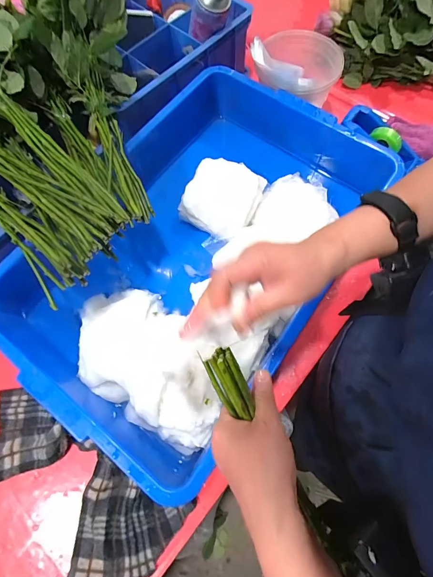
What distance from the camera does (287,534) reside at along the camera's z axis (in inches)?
9.60

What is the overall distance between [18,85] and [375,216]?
0.480 meters

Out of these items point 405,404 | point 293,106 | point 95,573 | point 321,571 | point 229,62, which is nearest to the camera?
point 405,404

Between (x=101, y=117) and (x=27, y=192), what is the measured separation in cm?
16.6

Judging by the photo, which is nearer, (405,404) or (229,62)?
(405,404)

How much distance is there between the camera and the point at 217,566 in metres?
1.117

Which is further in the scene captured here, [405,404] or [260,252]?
[260,252]

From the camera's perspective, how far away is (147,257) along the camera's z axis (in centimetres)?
57.2

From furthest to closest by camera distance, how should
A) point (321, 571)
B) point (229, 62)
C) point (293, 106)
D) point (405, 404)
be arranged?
1. point (229, 62)
2. point (293, 106)
3. point (321, 571)
4. point (405, 404)

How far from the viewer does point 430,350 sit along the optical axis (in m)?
0.186

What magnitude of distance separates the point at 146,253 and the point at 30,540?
1.448 feet

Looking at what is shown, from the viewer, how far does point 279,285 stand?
0.871 feet

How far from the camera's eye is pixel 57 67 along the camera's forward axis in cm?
44.5

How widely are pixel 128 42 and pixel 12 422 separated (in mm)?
769

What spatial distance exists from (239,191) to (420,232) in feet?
1.108

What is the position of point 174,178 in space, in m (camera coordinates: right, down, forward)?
(-0.086, -0.230, 0.635)

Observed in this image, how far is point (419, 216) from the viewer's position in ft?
0.940

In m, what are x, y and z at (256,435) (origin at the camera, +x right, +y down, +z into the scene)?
(0.035, 0.126, 0.286)

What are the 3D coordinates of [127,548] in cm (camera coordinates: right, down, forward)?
(-11.8, 34.7, 46.3)

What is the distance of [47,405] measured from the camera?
0.407m

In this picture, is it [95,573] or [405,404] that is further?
[95,573]

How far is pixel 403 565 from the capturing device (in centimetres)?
22.7

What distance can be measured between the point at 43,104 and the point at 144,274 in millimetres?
303
